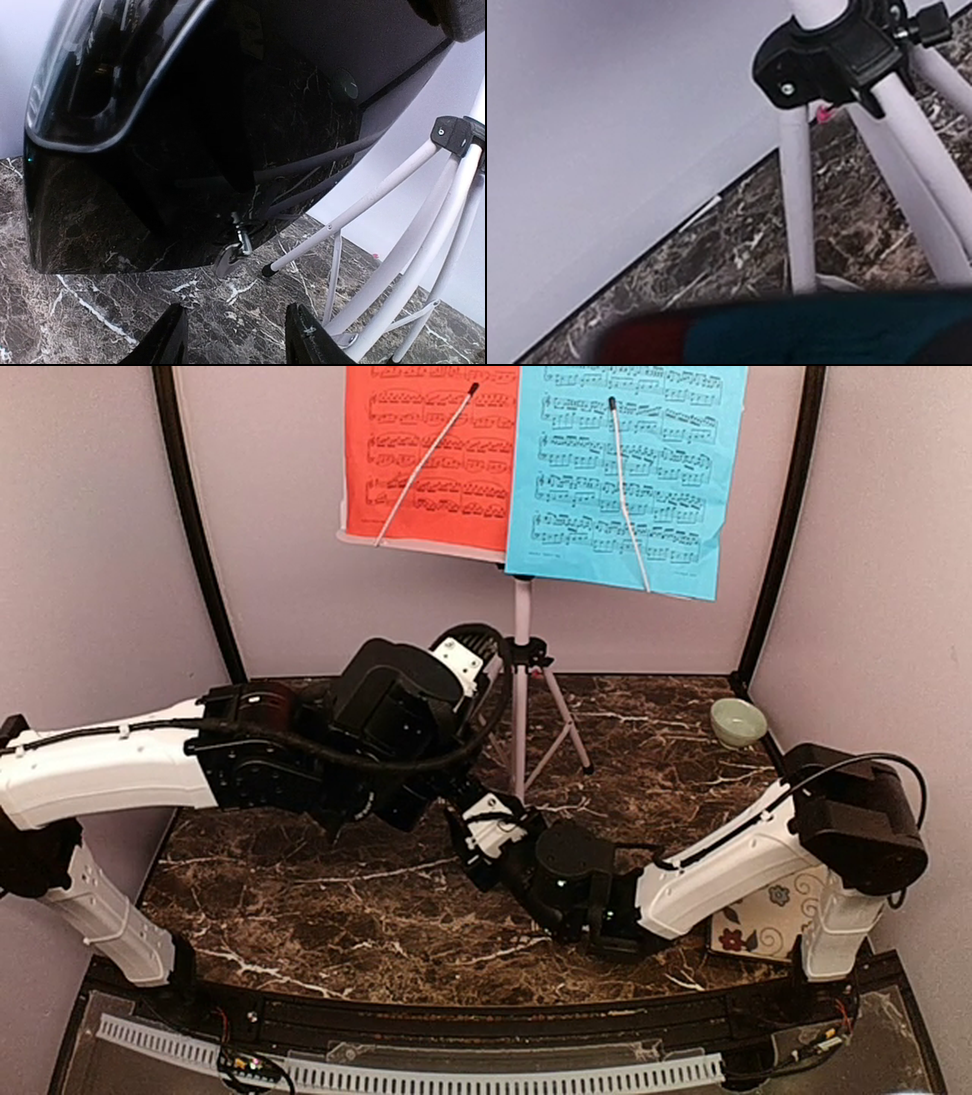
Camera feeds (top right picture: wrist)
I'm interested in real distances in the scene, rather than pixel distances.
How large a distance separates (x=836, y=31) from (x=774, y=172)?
471mm

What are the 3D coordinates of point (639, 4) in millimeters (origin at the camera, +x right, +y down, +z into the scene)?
(-88, -170, 576)

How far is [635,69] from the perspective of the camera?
60.5 centimetres

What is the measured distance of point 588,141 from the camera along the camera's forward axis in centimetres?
62.4

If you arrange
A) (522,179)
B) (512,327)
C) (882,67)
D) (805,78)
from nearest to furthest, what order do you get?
(882,67) → (805,78) → (522,179) → (512,327)

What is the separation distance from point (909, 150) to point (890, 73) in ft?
0.093

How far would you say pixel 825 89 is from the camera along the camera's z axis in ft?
0.685

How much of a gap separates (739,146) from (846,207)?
0.550 feet

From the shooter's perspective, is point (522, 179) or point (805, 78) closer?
point (805, 78)

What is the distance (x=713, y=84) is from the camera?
64.3 cm

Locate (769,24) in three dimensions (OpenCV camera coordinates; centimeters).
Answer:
(3.9, -16.4, 63.1)

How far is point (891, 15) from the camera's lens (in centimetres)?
20.3

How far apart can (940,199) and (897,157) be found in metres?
0.030

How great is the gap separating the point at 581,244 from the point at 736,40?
0.277 meters

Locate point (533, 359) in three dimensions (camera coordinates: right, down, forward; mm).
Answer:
(-232, 200, 676)

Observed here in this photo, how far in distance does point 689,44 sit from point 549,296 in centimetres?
32.6

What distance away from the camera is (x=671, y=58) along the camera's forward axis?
0.614 meters

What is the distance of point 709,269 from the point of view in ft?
2.011

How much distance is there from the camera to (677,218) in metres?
0.703

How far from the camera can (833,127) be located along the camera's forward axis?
65.4 cm

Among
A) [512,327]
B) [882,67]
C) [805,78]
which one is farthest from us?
[512,327]

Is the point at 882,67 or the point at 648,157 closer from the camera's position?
the point at 882,67
